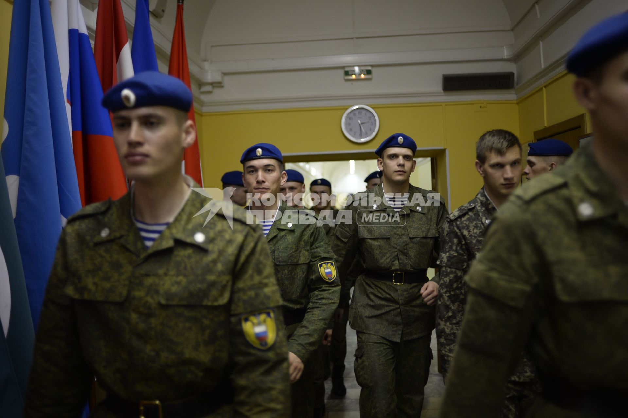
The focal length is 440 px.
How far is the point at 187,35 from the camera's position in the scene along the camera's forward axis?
5504 millimetres

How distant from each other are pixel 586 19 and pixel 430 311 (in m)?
3.42

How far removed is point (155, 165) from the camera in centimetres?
111

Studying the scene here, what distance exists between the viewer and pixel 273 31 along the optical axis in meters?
6.05

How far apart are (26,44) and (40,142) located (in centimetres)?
52

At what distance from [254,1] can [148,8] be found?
3694 mm

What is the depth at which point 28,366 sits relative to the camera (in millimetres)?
1627

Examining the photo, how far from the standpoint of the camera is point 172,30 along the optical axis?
4.96 m

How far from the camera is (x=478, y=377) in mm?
918

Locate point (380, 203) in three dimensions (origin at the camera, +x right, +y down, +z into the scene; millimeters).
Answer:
(437, -37, 2848)

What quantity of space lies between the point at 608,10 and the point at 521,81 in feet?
6.02

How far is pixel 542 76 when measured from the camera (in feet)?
16.7

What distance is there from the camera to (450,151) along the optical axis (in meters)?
5.89

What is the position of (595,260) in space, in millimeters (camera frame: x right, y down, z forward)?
(533, 98, 824)

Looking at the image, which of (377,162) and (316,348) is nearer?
(316,348)

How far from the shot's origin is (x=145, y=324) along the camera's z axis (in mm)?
1084

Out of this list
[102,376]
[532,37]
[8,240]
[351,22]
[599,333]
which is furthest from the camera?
[351,22]

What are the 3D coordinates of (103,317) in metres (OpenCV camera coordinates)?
(-0.54, 0.28, 1.12)

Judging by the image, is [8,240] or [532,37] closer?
[8,240]

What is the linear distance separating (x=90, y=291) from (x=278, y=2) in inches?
230

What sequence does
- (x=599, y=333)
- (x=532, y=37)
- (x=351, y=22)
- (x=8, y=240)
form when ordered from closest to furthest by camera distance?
1. (x=599, y=333)
2. (x=8, y=240)
3. (x=532, y=37)
4. (x=351, y=22)

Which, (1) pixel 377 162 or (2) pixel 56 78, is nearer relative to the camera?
(2) pixel 56 78

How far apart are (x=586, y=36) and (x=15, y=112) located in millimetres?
2155
